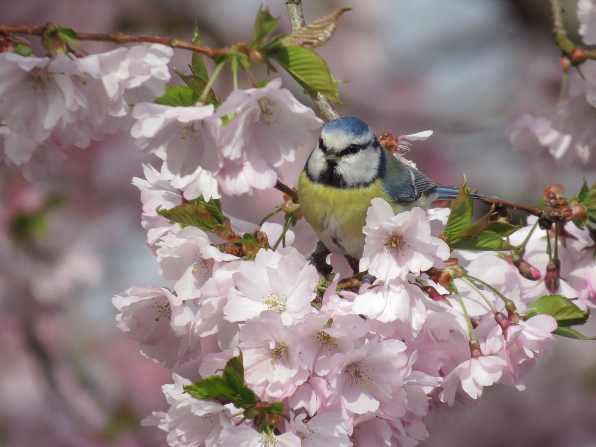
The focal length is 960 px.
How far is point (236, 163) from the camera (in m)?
0.33
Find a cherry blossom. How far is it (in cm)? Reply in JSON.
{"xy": [261, 135], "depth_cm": 33.6}
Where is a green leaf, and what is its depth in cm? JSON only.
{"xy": [307, 69], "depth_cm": 32.5}
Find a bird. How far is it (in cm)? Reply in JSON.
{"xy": [357, 186], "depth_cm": 45.8}
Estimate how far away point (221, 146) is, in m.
0.33
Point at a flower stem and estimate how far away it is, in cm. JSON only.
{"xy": [467, 318], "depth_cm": 36.3}
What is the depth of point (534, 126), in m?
0.56
